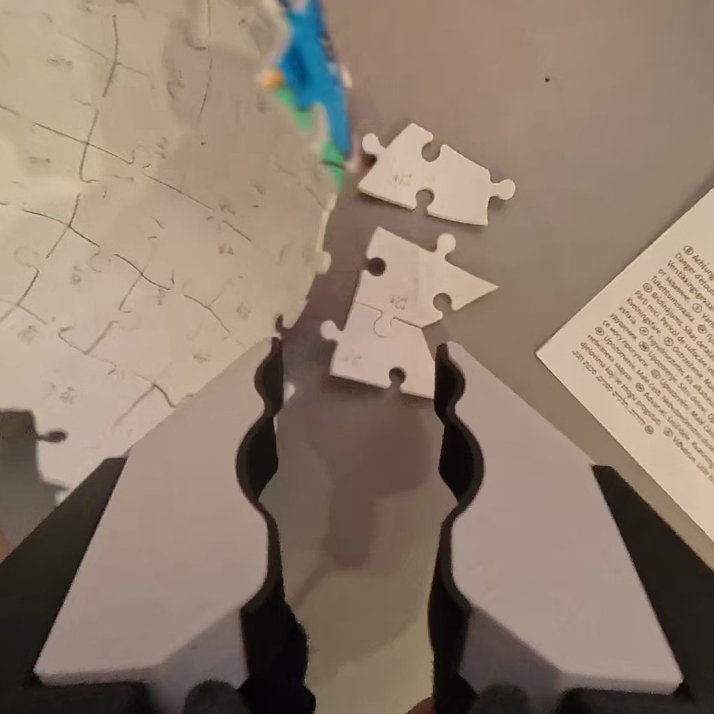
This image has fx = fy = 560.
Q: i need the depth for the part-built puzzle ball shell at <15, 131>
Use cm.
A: 14.5 centimeters
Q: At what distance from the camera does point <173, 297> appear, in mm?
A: 158 millimeters
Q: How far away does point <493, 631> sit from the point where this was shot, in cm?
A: 6.5 centimeters
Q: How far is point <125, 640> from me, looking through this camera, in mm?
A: 63 millimeters
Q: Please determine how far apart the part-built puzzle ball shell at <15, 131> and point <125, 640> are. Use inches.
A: 5.3 inches
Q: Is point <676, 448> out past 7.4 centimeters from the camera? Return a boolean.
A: True
